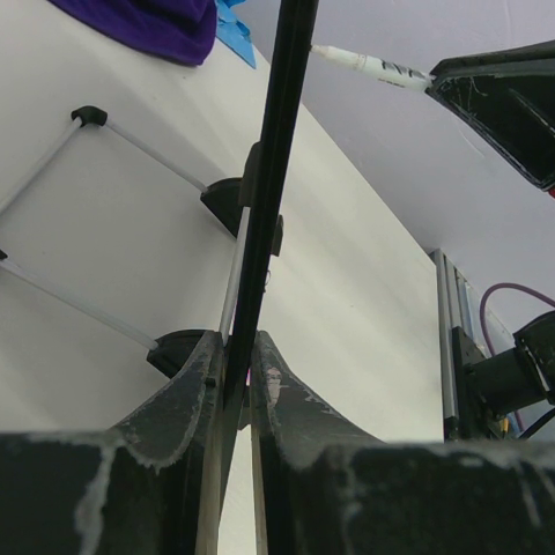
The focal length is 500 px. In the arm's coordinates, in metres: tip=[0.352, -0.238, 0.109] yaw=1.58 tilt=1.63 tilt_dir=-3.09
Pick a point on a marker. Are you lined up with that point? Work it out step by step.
Marker: pixel (393, 74)
Where the gripper would land if lowered straight down: (77, 456)
Offset right in the picture ~ 0.059 m
Offset up in the picture ~ 0.167 m
Picture right, in the arm's axes = (cos(yaw), sin(yaw)) = (cos(1.58), sin(1.58)) = (-0.009, 1.000)
Picture up, in the arm's axes = (-sin(yaw), cos(yaw)) = (-1.000, -0.009)
Move = offset right * picture right + offset up * picture up = 0.059 * (-0.009, 1.000) + 0.167 * (-1.000, -0.009) = (-0.168, 0.057) m
New position = tip + move = (0.352, -0.238) + (-0.168, 0.057) = (0.184, -0.181) m
Distance to move = sqrt((-0.168)**2 + 0.057**2) = 0.177 m
Lined up (within 0.02 m)? 0.177 >= 0.02, so no
